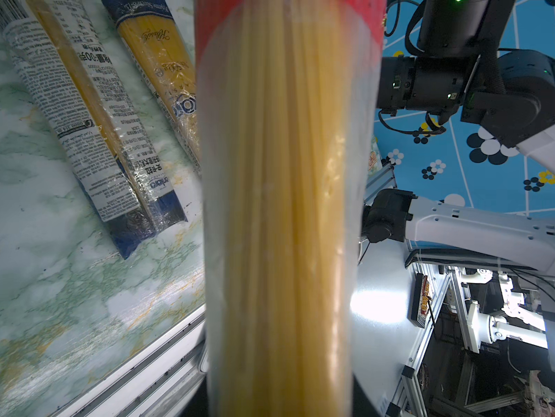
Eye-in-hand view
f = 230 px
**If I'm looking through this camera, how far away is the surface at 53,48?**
20.6cm

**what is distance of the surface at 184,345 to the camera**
30.6cm

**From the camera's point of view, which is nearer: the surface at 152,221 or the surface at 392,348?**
The surface at 152,221

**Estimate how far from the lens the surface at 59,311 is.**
23.1cm

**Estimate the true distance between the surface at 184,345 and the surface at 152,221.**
15.8cm

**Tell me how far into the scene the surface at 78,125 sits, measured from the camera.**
21.7cm

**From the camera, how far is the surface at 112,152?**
23.4cm

